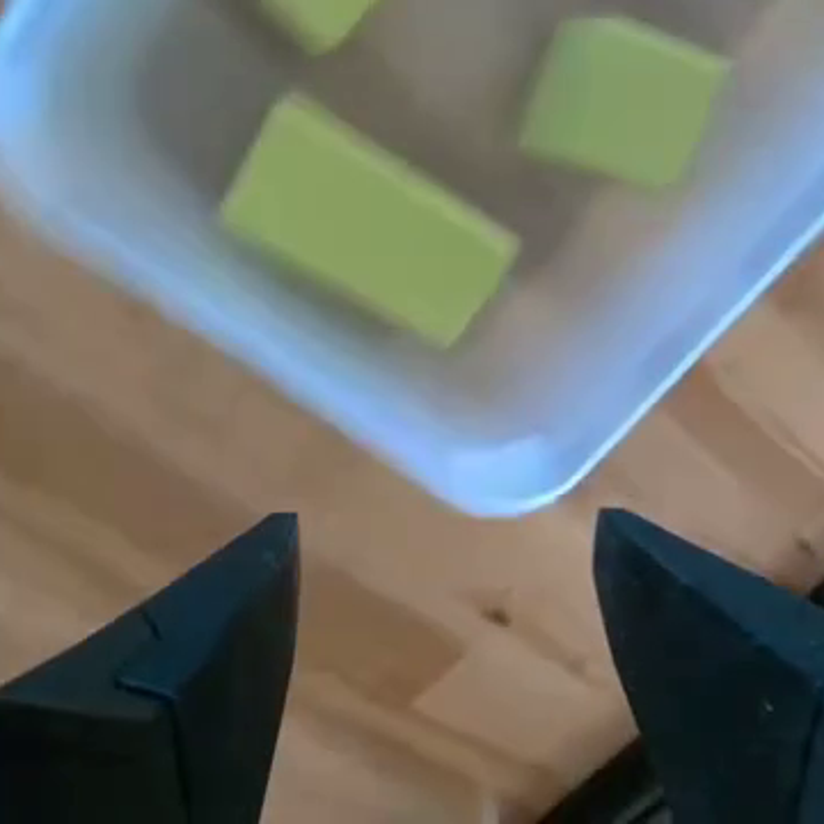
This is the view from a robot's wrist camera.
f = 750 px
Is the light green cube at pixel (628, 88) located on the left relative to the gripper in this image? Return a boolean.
False
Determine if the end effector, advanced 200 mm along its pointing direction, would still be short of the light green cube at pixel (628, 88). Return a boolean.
False
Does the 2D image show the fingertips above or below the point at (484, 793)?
Above
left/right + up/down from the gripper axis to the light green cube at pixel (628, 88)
50 mm right, then 67 mm up
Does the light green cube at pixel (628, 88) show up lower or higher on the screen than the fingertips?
Higher
